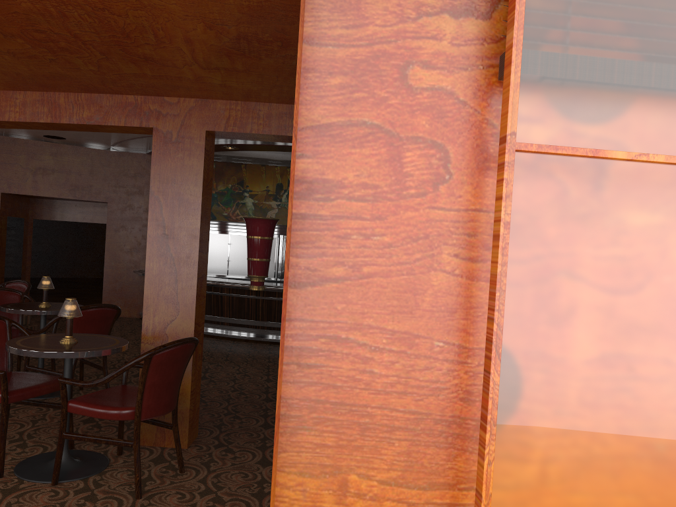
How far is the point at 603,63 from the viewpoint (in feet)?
4.05

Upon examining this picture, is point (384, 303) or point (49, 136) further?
point (49, 136)

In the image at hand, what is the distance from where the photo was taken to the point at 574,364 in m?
1.24

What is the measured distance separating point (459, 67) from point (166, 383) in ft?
8.00

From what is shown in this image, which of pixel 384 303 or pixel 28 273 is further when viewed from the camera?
pixel 28 273

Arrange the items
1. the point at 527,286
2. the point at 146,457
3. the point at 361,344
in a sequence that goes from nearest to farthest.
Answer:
the point at 527,286 → the point at 361,344 → the point at 146,457

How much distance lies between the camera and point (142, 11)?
2.35 metres

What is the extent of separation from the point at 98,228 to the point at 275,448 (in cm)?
2514

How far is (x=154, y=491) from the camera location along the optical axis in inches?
123

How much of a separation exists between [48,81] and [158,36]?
4.31ft

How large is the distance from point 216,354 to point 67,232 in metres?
17.1

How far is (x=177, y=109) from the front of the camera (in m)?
3.74

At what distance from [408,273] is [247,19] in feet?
5.08

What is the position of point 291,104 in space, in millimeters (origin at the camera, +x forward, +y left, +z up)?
(3738, 297, 1002)

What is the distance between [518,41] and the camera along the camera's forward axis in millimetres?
1203

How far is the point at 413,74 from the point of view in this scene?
130 cm

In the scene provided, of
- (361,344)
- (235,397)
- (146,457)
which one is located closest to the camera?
(361,344)

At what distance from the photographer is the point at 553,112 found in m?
1.22

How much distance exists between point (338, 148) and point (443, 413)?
0.64 metres

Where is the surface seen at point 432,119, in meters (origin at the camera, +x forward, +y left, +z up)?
(1.31, -0.21, 0.32)

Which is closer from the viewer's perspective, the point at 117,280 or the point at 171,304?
the point at 171,304

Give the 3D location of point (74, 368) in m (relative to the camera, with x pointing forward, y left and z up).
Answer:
(3.63, 1.63, -0.66)

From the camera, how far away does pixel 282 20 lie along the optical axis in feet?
7.71
